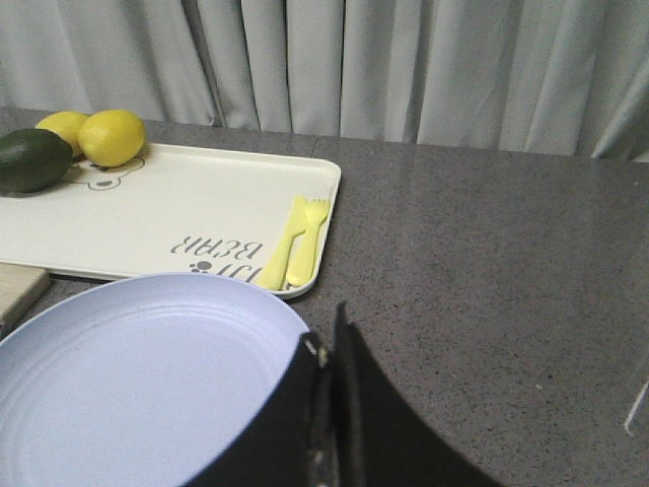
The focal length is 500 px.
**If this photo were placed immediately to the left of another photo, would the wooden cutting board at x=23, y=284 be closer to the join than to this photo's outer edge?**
No

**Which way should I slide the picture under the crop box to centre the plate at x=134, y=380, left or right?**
Right

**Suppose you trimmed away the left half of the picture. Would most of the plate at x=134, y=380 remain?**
No

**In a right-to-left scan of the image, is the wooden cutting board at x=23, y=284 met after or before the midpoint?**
After

